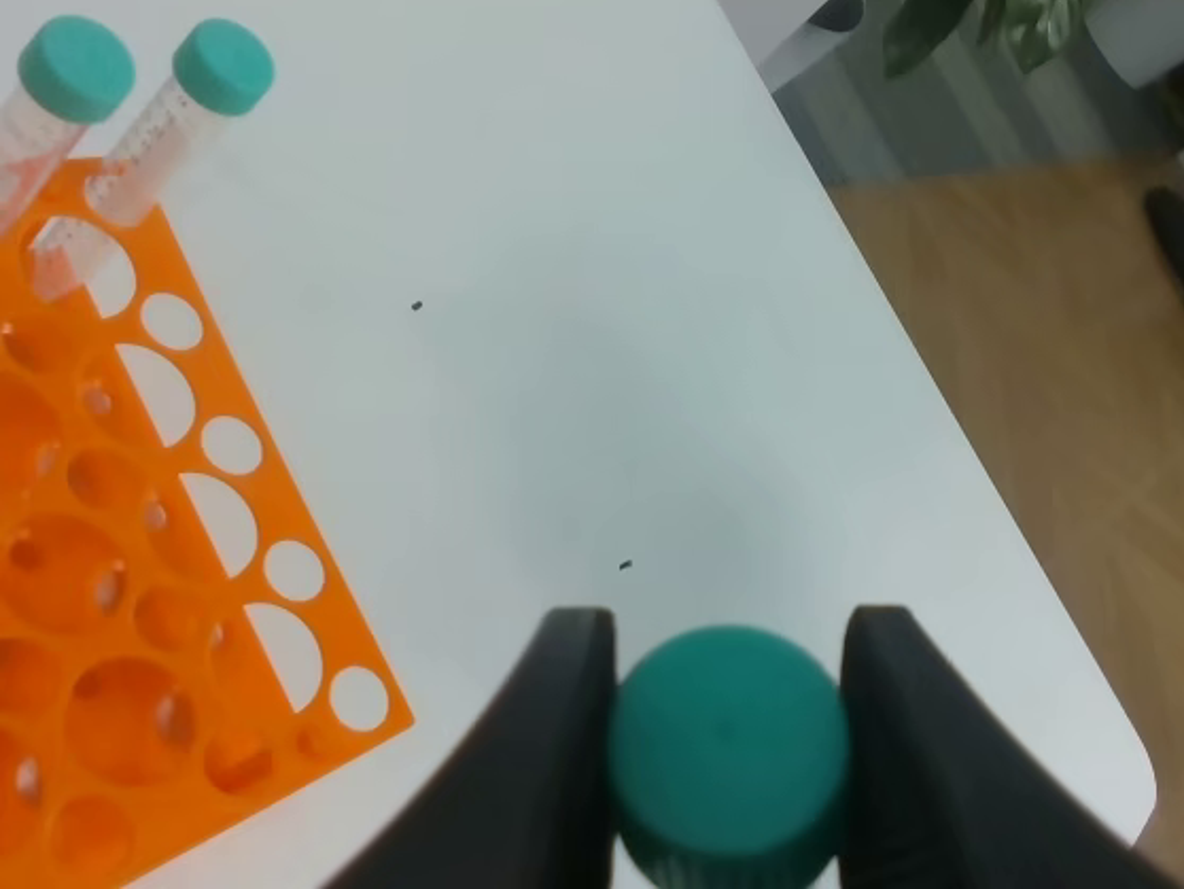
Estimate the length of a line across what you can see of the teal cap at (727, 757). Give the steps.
Physical size ≈ 2.0 cm
Edges: (610, 757), (849, 757)
Size in pixels = 849 - 610 = 239 px
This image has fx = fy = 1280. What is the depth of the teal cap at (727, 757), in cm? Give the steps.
Distance = focal length × physical size / size in pixels = 1280 × 2.0 / 239 = 10.7 cm
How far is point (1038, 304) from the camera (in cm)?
281.7
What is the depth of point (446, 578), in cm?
42.4
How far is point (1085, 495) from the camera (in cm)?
251.9
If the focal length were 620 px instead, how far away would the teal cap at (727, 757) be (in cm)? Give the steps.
Distance = focal length × physical size / size in pixels = 620 × 2.0 / 239 = 5.2 cm
